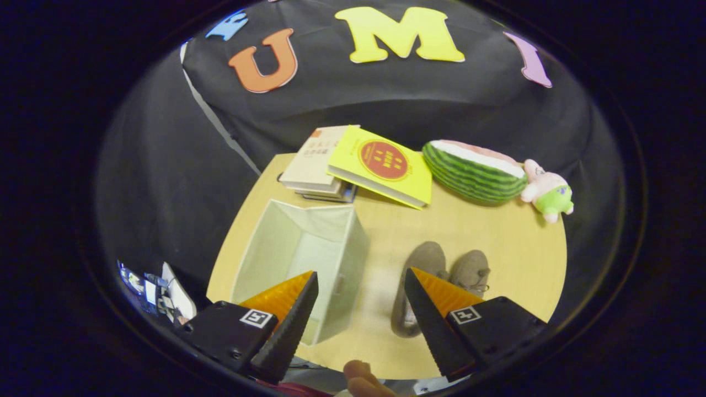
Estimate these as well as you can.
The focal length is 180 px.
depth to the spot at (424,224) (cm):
43.3
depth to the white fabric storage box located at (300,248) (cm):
45.7
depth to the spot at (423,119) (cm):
53.0
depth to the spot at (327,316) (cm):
22.4
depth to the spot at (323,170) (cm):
44.4
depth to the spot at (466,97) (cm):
40.1
